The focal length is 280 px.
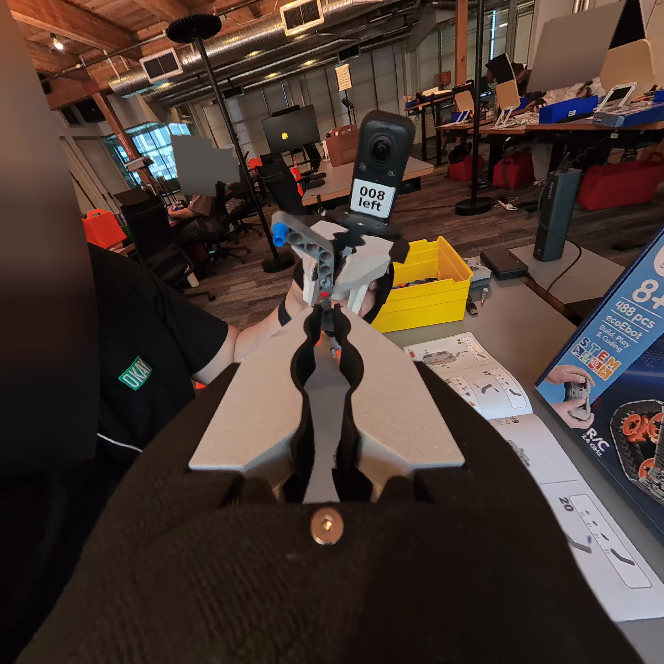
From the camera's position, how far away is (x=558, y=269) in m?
0.60

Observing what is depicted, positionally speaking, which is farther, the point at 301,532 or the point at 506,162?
the point at 506,162

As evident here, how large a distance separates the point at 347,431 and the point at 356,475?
1.001ft

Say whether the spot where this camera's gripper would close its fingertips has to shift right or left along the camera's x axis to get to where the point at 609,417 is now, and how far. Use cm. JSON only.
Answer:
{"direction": "right", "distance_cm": 27.6}

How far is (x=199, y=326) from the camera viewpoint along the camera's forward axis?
425 millimetres

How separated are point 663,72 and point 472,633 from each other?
698.7cm

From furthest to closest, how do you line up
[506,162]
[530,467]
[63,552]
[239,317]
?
[506,162]
[239,317]
[530,467]
[63,552]

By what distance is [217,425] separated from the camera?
0.241ft

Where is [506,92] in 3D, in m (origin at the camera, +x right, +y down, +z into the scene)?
(1.658, -2.279, 2.647)

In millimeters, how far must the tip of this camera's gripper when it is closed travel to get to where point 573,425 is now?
334

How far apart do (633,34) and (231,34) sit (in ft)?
19.25

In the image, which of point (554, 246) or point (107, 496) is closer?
point (107, 496)

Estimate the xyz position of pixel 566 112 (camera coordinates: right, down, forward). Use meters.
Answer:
(1.724, -1.607, 2.044)

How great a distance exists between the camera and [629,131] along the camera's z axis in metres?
1.57

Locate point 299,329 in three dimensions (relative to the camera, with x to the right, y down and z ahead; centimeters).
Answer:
(-1.3, -0.1, 11.3)

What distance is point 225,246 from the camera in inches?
175.09

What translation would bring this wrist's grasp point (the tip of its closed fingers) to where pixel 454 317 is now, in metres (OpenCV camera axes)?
(0.239, -0.015, 0.385)

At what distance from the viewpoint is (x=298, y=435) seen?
7.1 cm

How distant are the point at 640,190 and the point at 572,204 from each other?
2680 mm

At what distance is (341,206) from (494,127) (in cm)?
171.0

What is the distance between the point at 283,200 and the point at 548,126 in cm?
202.3

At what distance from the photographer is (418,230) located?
2971 millimetres

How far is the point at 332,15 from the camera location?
4.71 meters

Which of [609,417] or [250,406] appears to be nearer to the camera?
[250,406]

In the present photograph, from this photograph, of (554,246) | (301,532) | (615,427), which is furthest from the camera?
(554,246)

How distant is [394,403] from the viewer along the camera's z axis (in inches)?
3.13

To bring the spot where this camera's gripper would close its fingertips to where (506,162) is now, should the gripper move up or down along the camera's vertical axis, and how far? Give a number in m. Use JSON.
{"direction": "up", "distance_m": 1.924}
